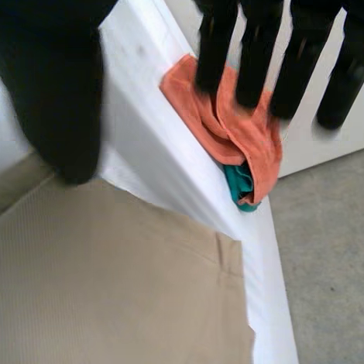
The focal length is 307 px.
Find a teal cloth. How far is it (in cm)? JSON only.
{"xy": [237, 182], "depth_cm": 52.1}
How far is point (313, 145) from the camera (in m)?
0.837
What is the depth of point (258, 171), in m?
0.524
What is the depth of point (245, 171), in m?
0.518
